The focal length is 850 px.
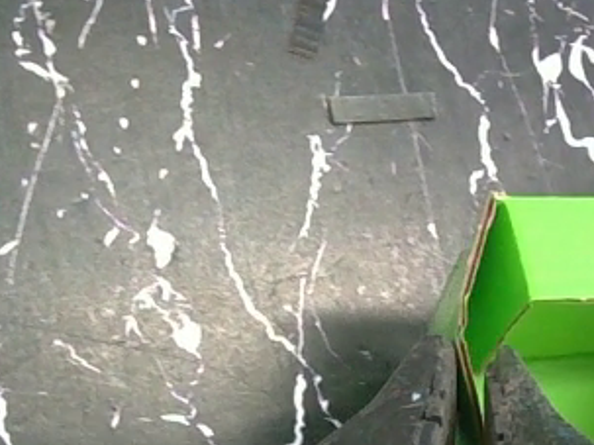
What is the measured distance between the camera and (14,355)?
7.78 inches

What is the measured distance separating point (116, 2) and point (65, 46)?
0.055 ft

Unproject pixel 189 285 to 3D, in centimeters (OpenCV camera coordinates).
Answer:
(-2.4, 1.5, 20.9)

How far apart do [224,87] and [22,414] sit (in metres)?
0.090

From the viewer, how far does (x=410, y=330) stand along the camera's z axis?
8.61 inches

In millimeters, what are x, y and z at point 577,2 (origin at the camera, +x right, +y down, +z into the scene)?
(87, -69, 256)

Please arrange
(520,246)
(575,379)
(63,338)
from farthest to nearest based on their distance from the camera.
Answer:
1. (575,379)
2. (63,338)
3. (520,246)

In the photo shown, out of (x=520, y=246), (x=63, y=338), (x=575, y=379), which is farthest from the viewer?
(x=575, y=379)

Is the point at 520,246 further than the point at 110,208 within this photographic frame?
No

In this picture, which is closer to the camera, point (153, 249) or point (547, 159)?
point (153, 249)

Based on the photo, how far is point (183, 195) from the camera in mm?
214

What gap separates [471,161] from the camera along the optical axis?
234 millimetres

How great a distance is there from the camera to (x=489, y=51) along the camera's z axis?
24.4 centimetres

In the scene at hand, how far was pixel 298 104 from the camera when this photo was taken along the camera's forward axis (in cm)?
22.6

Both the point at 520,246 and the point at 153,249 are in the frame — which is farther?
the point at 153,249

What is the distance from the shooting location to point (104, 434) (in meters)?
0.197

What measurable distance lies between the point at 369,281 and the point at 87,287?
66mm

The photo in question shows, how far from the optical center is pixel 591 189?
0.241 metres

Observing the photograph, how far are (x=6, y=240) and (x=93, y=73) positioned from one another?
44 millimetres

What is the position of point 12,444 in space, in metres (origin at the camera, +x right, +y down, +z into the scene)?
(-0.058, 0.047, 0.193)

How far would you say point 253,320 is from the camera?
0.690 ft

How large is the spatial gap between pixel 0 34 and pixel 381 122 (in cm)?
9.2
